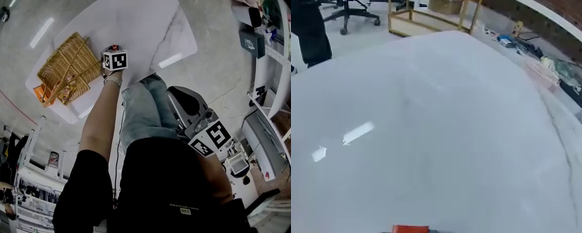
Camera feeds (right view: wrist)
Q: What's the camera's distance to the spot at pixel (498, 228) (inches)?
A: 4.5 inches
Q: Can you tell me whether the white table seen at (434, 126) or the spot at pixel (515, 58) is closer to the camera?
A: The white table seen at (434, 126)
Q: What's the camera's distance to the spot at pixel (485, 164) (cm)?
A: 15.4 centimetres
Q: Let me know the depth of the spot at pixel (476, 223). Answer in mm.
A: 111 millimetres
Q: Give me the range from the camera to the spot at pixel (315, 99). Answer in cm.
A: 14.7 centimetres
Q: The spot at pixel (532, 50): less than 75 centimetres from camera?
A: No
